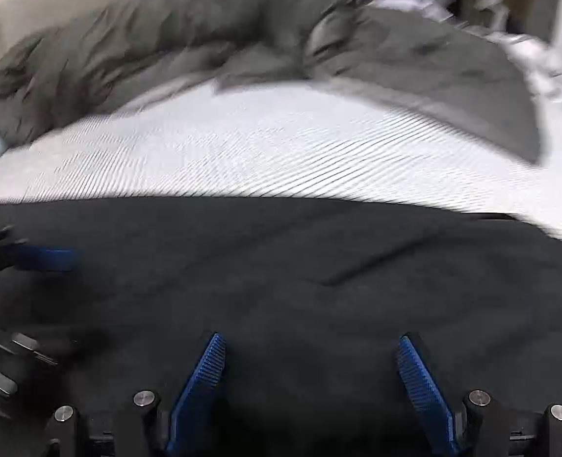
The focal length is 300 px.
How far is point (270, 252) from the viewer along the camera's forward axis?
8.51 inches

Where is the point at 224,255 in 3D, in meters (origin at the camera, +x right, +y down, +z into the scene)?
(-0.041, 0.019, 0.216)

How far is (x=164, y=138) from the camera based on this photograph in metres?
0.40

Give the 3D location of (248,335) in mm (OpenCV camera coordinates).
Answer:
(-19, 62, 167)

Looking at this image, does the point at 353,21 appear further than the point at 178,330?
Yes

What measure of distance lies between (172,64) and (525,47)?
1.41m

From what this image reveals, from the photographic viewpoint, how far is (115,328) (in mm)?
171

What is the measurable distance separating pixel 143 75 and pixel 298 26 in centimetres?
37.0

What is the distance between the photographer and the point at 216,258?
21.5cm

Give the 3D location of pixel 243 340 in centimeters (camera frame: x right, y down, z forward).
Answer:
(-2.2, 6.4, 16.4)

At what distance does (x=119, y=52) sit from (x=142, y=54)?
6.0 cm

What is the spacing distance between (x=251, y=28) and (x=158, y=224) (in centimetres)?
63.1

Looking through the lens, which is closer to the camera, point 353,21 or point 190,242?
point 190,242

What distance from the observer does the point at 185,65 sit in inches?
24.35

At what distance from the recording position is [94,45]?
0.50m

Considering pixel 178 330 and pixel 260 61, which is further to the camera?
pixel 260 61

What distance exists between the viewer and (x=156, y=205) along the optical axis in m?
0.27

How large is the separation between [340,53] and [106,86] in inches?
21.32

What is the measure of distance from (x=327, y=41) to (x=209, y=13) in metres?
0.31

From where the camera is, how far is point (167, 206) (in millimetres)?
265

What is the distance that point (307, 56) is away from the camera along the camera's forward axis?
602 mm
